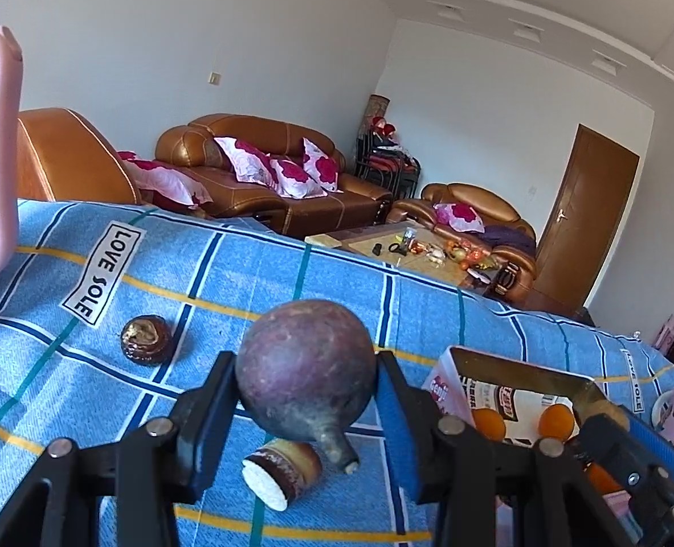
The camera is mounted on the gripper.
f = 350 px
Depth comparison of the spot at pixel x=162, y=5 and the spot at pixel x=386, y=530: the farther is the spot at pixel x=162, y=5.
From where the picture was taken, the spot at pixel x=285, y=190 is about 232 centimeters away.
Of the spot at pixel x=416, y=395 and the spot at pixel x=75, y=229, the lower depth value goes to the spot at pixel x=416, y=395.
